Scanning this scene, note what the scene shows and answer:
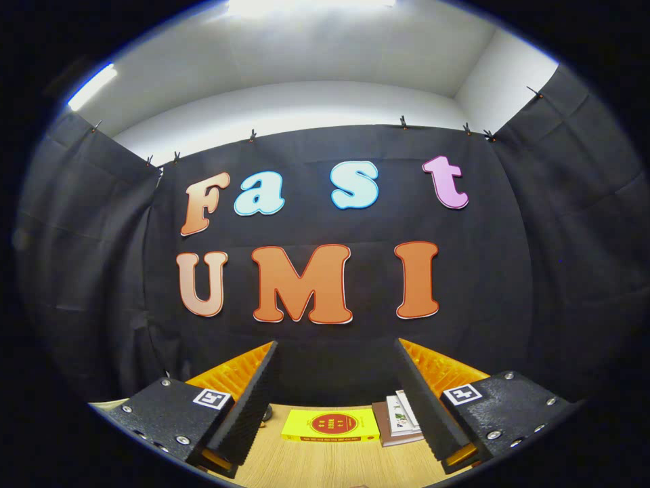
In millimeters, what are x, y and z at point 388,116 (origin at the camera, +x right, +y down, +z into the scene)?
(360, -866, 1075)

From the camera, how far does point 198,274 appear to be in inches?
33.67

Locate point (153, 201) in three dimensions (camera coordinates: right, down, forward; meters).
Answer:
(-1.065, -0.312, 1.052)

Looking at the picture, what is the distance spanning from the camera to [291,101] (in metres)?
1.210

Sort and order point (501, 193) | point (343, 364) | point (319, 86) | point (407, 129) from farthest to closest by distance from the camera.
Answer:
point (319, 86) > point (407, 129) > point (501, 193) > point (343, 364)

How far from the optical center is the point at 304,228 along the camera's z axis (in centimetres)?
82.9

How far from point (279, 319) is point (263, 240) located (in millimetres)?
344

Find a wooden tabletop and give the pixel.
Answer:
[328, 463]

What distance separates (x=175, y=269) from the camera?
89.3 centimetres

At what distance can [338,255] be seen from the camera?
770 mm

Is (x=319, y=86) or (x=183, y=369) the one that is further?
(x=319, y=86)

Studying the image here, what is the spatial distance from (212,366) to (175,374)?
32.5 centimetres

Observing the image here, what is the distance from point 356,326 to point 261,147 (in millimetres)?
1033

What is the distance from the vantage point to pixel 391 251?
754mm

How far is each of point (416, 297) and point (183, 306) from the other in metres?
0.978

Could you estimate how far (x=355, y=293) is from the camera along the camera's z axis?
72.9cm

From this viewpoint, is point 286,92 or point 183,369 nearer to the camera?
point 183,369

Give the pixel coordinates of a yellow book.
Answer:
(331, 425)

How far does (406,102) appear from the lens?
3.681ft
